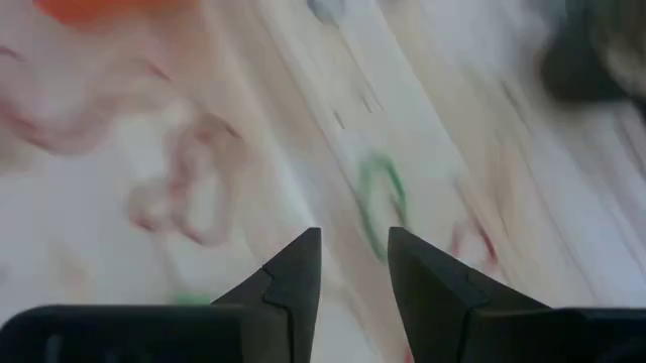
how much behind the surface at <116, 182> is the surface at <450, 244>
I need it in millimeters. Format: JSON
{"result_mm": 49}
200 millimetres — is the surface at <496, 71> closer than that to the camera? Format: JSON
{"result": false}
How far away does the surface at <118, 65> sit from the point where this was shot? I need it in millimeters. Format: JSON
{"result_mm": 206}
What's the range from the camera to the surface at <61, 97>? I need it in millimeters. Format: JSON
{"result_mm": 193}
